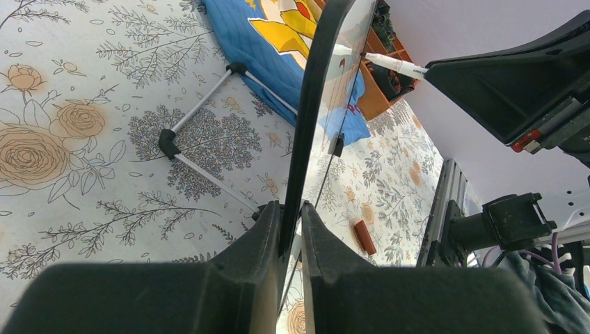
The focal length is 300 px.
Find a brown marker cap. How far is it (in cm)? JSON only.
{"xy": [363, 236], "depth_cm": 36.7}
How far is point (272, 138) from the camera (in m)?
0.338
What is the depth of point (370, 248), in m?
0.365
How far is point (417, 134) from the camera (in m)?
0.704
